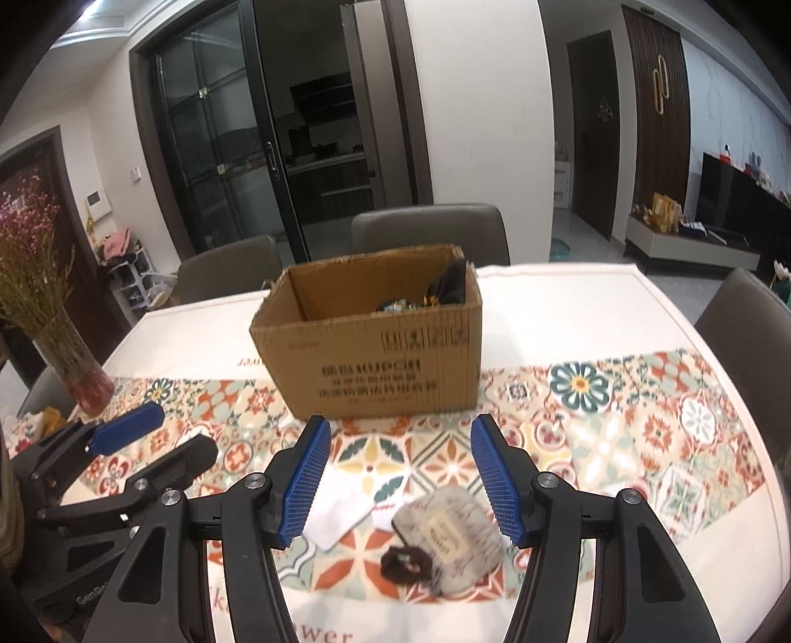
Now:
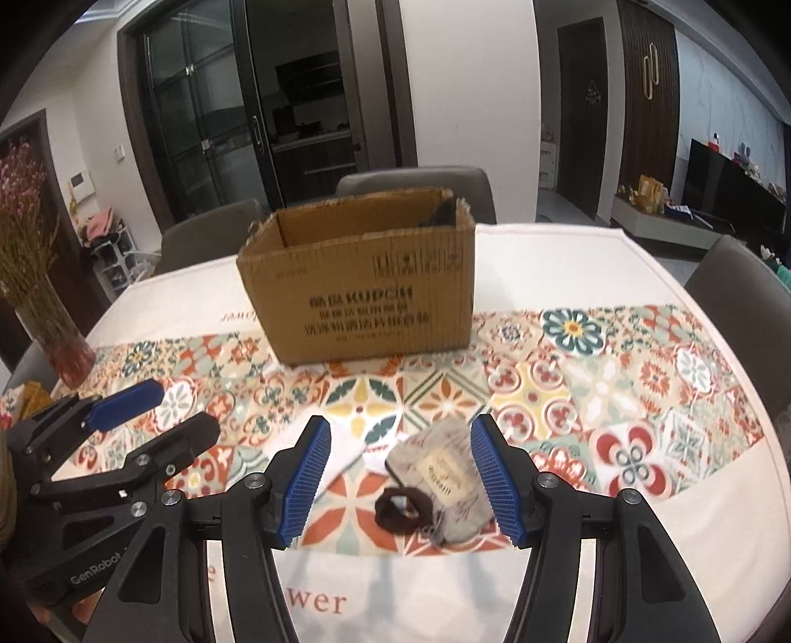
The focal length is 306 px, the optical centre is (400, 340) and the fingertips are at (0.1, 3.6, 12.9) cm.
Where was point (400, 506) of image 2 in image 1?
[403, 560]
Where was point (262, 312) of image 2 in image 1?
[277, 376]
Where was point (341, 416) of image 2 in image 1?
[353, 473]
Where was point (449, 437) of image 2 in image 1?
[450, 503]
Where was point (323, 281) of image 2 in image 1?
[333, 353]
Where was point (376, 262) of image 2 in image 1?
[385, 338]
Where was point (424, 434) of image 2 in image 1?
[428, 499]
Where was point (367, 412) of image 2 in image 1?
[377, 471]
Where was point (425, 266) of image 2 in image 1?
[433, 341]
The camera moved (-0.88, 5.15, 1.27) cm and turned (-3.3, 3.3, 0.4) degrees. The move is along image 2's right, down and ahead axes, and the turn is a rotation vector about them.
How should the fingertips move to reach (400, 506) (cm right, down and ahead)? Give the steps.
In image 1: (403, 560)
Lens distortion: too large to triangulate
Depth by eye ≈ 23.1 cm
Right of the camera ≈ 0.0 cm
Down from the camera ≈ 14.0 cm
Offset = (right, down, depth) - fingertips = (0.0, 14.0, 23.1) - (0.1, 3.6, 12.9) = (-0.1, 10.4, 10.2) cm
If I closed now, would that point be between the fingertips? no
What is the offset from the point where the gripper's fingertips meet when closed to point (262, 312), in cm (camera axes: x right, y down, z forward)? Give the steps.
In image 1: (277, 376)
Lens distortion: too large to triangulate
Depth by eye ≈ 29.7 cm
Right of the camera ≈ -14.5 cm
Down from the camera ≈ -2.9 cm
Offset = (right, down, depth) - fingertips = (-14.5, -2.9, 29.7) - (0.1, 3.6, 12.9) = (-14.6, -6.5, 16.8) cm
If I closed now, would that point be between the fingertips? no
